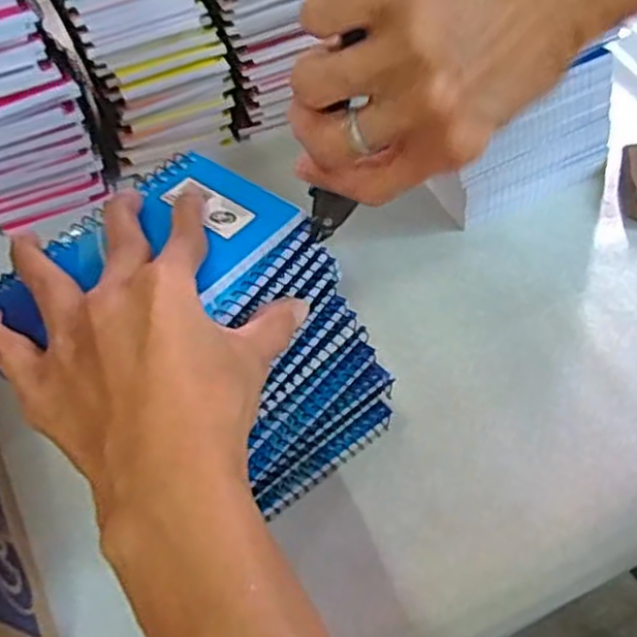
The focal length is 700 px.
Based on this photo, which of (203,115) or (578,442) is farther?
(203,115)

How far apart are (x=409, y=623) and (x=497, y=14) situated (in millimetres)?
286

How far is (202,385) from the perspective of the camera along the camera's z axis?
0.841 feet

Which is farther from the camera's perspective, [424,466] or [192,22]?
[192,22]

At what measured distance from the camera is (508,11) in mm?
245

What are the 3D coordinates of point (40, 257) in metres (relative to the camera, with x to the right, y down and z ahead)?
(-0.115, -0.026, 0.330)

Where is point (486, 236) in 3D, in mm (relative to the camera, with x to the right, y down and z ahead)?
(127, -61, 506)

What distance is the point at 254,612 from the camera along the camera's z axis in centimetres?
21.4

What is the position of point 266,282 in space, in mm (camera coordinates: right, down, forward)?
(-21, -16, 331)

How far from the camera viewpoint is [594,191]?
0.518 meters

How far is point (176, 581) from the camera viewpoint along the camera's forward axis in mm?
224

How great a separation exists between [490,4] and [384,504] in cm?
26.5

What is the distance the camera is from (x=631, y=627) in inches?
40.46

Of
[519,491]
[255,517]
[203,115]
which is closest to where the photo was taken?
[255,517]

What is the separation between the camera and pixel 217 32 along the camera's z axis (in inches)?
21.70

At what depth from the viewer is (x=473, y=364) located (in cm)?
44.0

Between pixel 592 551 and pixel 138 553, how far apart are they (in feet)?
0.823

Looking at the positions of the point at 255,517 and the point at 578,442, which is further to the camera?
the point at 578,442

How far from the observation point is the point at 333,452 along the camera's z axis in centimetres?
40.7

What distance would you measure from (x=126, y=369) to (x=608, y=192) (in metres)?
0.400

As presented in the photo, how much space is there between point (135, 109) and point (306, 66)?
1.154 ft

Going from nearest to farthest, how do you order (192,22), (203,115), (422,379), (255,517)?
(255,517), (422,379), (192,22), (203,115)

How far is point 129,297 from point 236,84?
1.162 feet
